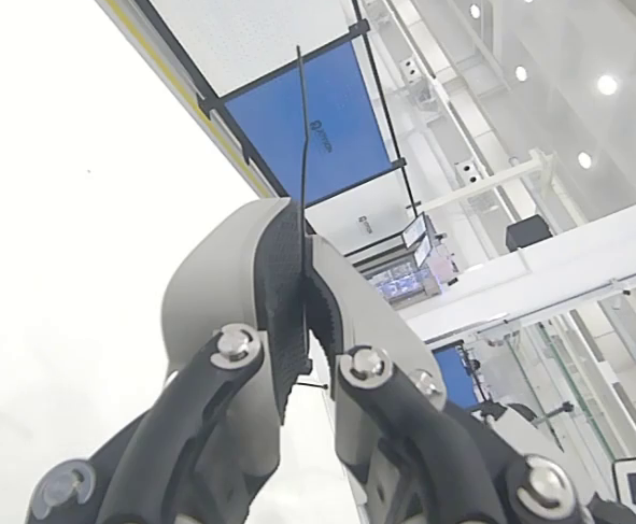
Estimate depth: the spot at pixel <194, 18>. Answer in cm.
~228.1 cm.
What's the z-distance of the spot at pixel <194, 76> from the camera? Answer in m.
~2.584 m.
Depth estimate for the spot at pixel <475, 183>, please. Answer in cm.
~585.1 cm.
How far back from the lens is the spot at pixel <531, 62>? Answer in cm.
~596.3 cm.
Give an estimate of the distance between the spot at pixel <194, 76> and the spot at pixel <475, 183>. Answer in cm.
~415.1 cm.
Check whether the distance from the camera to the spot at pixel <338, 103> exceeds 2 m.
Yes.
